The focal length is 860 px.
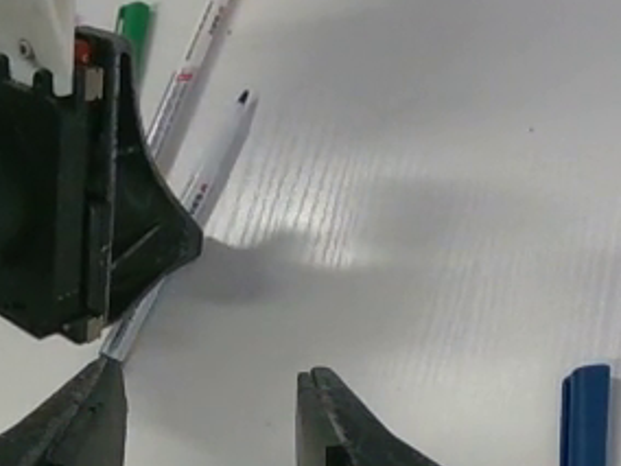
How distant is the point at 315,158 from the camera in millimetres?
354

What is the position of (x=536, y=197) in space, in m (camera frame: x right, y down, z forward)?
(0.079, -0.012, 0.311)

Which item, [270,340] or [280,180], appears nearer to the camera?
[270,340]

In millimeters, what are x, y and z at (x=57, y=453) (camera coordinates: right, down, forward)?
(-31, 27, 101)

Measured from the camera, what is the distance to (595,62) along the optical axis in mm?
320

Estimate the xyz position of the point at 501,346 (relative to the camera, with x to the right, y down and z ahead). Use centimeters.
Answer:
(6.5, 3.9, 29.7)

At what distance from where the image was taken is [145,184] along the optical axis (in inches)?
12.10

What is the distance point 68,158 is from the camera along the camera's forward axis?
25.2 centimetres

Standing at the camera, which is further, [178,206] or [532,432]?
[178,206]

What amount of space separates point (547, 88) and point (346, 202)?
8.5 centimetres

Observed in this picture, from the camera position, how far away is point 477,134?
32.9 cm

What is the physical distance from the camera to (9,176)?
0.826ft

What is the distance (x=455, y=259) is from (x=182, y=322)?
0.376 ft

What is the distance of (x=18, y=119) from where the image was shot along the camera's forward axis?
252 mm

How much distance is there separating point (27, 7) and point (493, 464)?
20.2 cm

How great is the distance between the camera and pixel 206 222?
0.365 meters

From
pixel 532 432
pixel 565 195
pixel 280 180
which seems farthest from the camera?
pixel 280 180

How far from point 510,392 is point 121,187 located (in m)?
0.150

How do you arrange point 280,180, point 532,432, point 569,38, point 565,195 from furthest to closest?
point 280,180 > point 569,38 > point 565,195 > point 532,432

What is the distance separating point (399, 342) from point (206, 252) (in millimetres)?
94

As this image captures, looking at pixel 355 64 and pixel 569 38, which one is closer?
pixel 569 38

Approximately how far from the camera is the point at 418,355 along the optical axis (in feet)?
1.009

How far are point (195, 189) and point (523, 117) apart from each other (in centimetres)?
13.9
